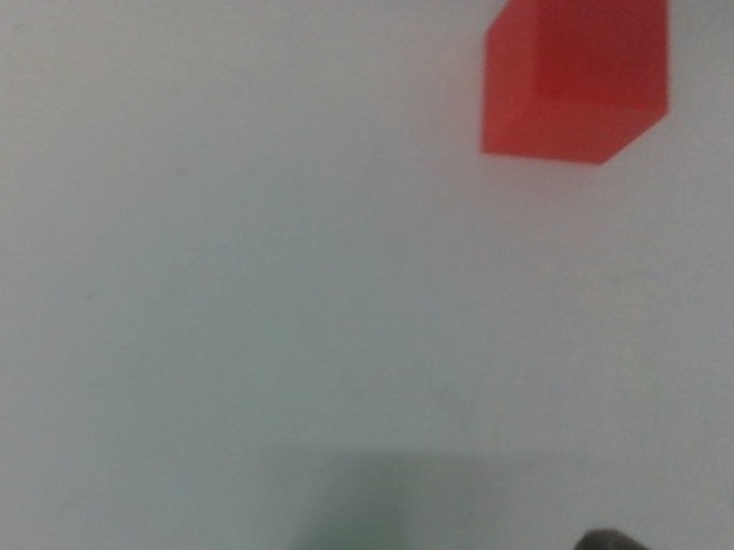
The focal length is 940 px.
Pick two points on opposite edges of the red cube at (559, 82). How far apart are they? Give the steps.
Real span ≈ 7.0 cm
Edges: (484, 82), (668, 82)
Span in pixels = 668 - 484 = 184 px
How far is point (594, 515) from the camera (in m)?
0.35
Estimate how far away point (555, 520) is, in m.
0.35
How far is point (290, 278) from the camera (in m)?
0.35
